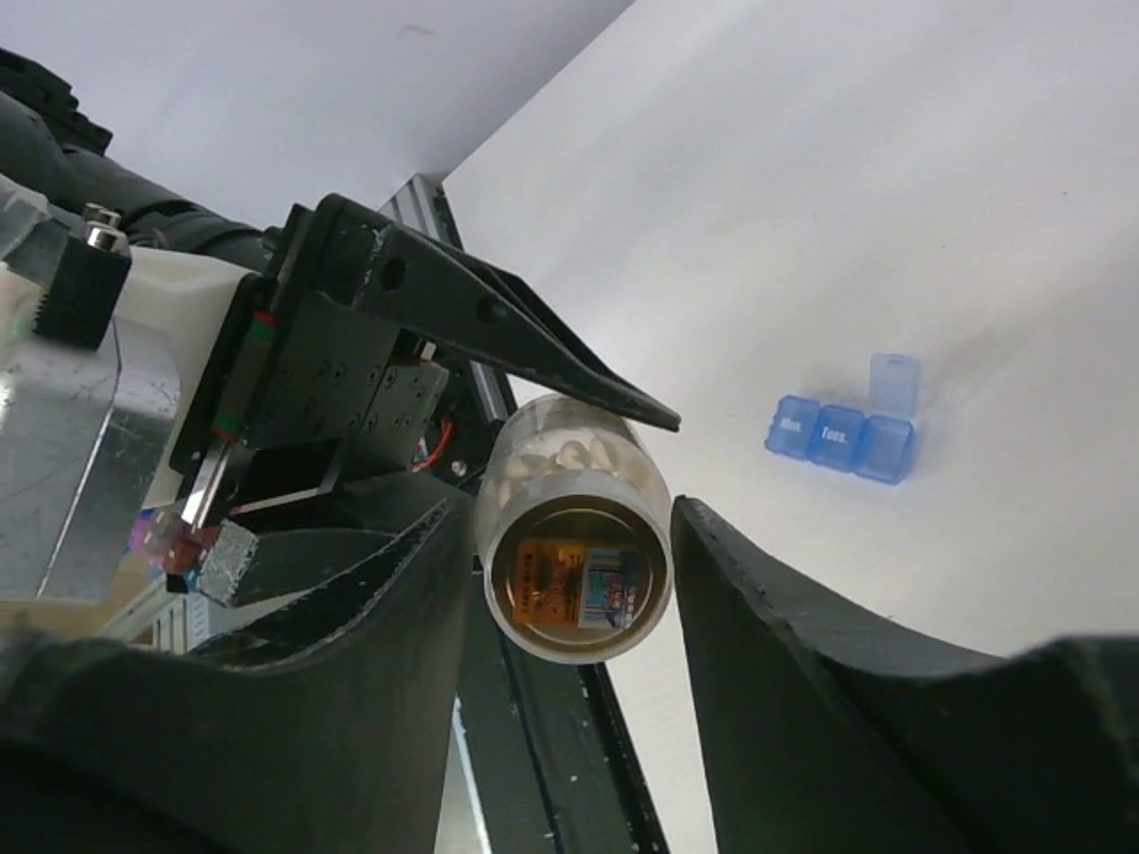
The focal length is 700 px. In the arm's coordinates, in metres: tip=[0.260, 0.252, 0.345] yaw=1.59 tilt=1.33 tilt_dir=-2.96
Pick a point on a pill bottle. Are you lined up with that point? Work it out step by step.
Pill bottle: pixel (572, 507)
Spot straight below the gripper: (569, 503)
Offset right in the picture ≈ 0.003 m
Offset up in the picture ≈ -0.002 m
Picture right, in the arm's axes = (cos(yaw), sin(yaw)) = (cos(1.59), sin(1.59)) = (-0.019, 1.000)
Picture up, in the arm's axes = (-sin(yaw), cos(yaw)) = (-1.000, -0.019)
Move = offset right * picture right + offset up * picture up = 0.003 * (-0.019, 1.000) + (-0.002) * (-1.000, -0.019) = (0.002, 0.003) m
Goal = tip + move = (0.260, 0.252) + (0.002, 0.003) = (0.262, 0.255) m
Distance to move = sqrt(0.002^2 + 0.003^2) = 0.004 m
Lined up (within 0.02 m)? 0.004 < 0.02, so yes
